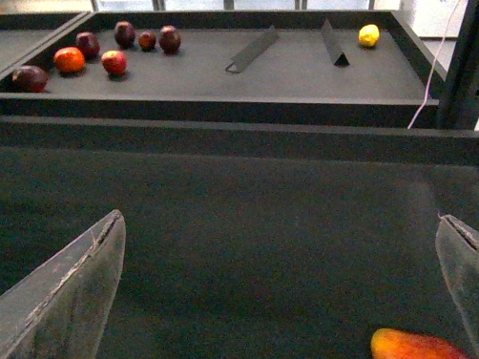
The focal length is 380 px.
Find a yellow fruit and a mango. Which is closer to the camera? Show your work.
Yellow fruit: pixel (368, 34), depth: about 133.6 cm
Mango: pixel (421, 349), depth: about 43.1 cm
Comparison: 43.1 < 133.6
Closer: mango
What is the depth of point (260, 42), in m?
1.368
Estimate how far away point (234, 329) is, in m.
0.499
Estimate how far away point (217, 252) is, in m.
0.609
